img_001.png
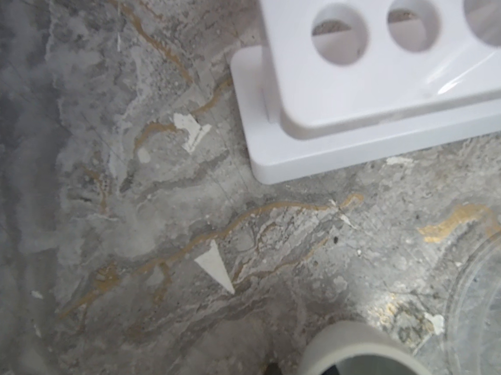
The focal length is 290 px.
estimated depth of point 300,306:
11 cm
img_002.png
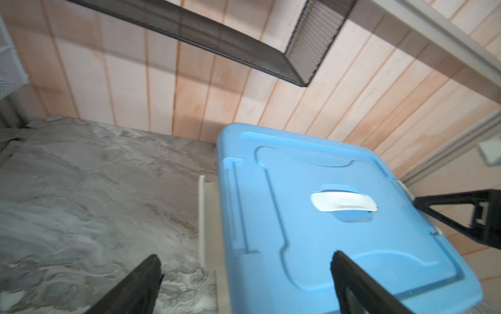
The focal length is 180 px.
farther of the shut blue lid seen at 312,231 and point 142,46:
point 142,46
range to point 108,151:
36 cm
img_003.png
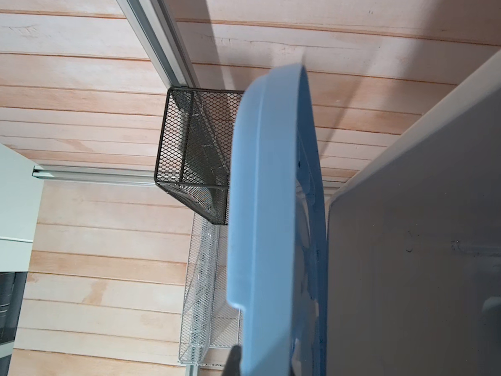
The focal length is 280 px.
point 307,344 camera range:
15 cm
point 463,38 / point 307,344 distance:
32 cm
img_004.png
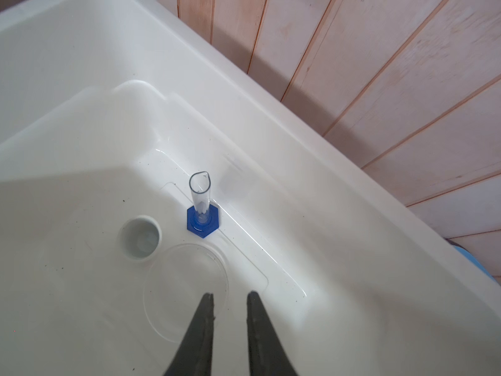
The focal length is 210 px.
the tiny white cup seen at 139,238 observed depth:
21 cm
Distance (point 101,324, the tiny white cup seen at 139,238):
9 cm
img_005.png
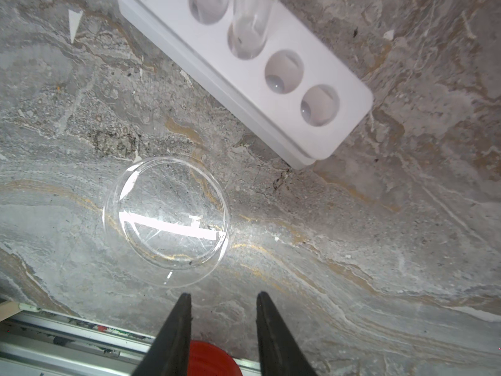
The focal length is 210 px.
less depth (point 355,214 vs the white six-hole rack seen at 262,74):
the white six-hole rack seen at 262,74
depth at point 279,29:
9 cm
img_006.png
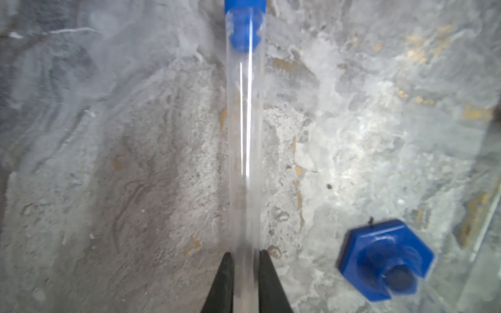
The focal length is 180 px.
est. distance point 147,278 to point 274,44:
15 cm
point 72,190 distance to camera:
11 cm
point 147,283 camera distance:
11 cm
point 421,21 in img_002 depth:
30 cm
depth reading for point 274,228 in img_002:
17 cm
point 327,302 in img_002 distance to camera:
14 cm
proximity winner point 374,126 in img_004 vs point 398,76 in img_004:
point 398,76 in img_004
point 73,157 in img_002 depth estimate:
33 cm
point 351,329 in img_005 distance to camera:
18 cm
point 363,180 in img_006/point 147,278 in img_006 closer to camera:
point 363,180 in img_006
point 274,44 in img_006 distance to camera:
8 cm
